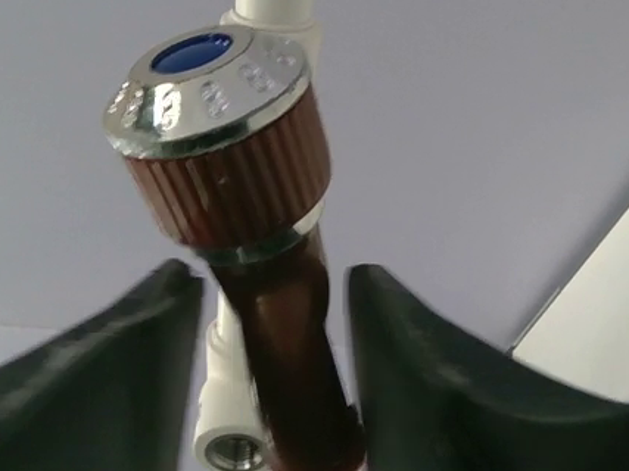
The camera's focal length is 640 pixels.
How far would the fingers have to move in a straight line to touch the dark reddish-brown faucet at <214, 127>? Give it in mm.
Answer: 50 mm
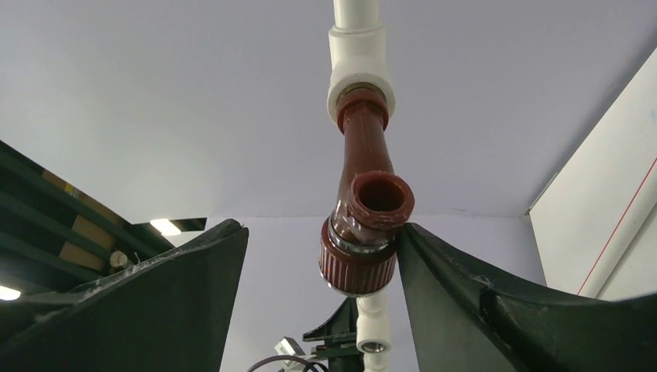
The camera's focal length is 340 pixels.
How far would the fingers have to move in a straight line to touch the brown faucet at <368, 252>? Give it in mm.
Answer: 28 mm
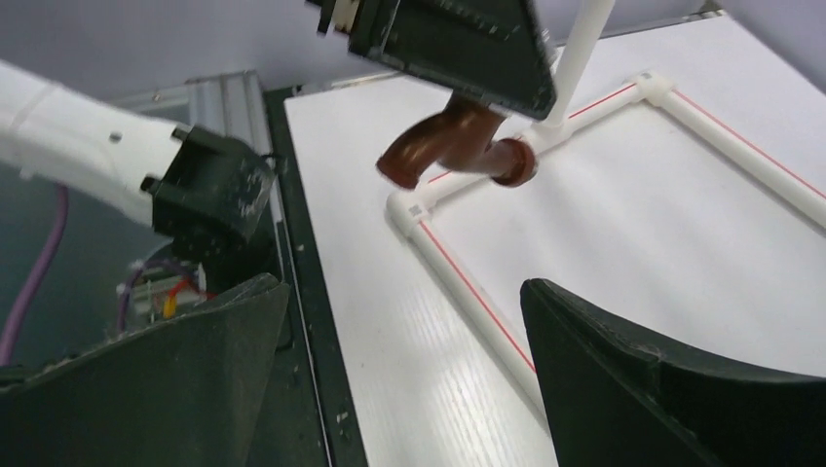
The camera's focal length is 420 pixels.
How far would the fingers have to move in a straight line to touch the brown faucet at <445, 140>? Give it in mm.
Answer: 65 mm
